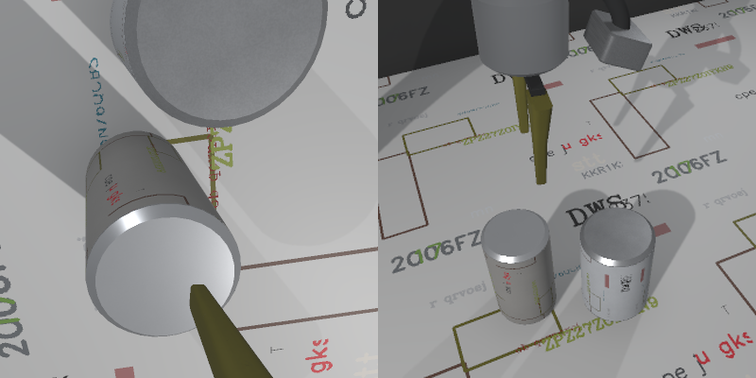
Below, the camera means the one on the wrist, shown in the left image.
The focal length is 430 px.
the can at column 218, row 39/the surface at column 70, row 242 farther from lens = surface at column 70, row 242
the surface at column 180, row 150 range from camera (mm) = 290
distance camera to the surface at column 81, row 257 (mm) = 304
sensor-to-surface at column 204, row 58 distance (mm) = 161
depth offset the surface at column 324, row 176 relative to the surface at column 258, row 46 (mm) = 156
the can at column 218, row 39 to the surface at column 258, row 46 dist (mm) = 15
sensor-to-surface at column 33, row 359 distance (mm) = 329
